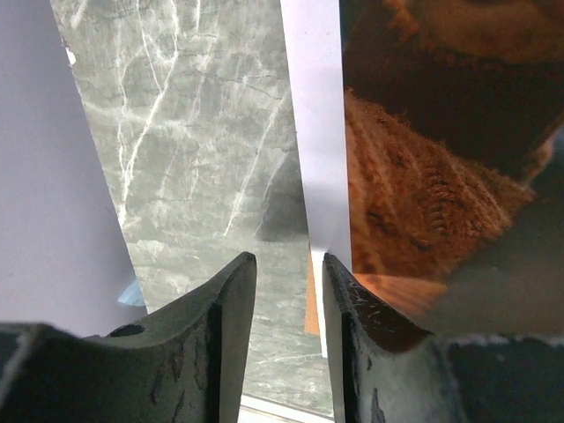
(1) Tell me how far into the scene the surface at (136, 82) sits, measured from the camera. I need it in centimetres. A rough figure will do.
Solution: ~14 cm
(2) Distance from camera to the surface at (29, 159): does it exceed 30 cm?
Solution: No
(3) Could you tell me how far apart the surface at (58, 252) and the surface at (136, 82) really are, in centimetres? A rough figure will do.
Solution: ~9 cm
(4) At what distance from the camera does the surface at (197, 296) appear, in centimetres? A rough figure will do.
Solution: ~10 cm
